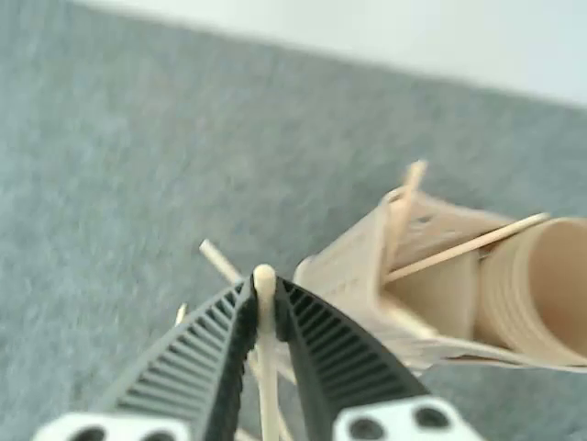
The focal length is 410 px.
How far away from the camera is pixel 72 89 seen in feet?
1.164

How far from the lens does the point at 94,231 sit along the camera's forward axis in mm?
328

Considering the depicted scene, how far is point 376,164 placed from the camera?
0.421 metres

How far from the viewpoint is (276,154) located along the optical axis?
392 mm

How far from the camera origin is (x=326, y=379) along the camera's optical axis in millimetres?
88

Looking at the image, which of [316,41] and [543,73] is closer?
[316,41]

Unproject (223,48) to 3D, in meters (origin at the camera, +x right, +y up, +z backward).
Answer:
(-0.067, 0.170, -0.408)

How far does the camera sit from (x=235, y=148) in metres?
0.382

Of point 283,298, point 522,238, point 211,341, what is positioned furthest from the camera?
point 522,238

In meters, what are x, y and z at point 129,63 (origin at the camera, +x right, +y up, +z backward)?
(-0.146, 0.142, -0.376)

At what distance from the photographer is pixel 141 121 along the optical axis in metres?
0.364

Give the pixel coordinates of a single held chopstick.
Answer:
[267,396]

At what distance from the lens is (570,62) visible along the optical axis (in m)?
0.457

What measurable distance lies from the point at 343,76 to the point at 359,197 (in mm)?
136

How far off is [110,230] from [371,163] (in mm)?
251

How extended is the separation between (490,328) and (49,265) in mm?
308

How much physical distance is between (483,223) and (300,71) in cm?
26.1

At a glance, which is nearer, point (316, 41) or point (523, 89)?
point (316, 41)
